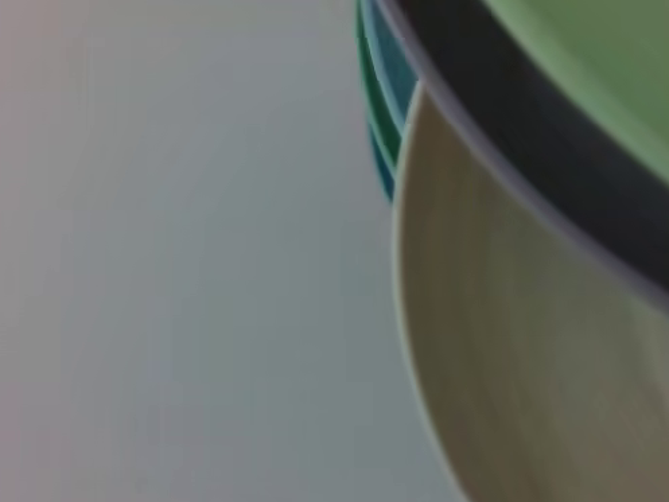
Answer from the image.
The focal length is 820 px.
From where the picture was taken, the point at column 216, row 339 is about 36.0 centimetres away.
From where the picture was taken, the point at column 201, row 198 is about 36.6 centimetres away.
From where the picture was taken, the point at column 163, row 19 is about 37.1 centimetres away.
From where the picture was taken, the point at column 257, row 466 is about 35.1 centimetres away.
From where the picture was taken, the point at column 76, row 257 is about 36.6 centimetres away.
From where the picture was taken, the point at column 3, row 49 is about 37.2 centimetres away.
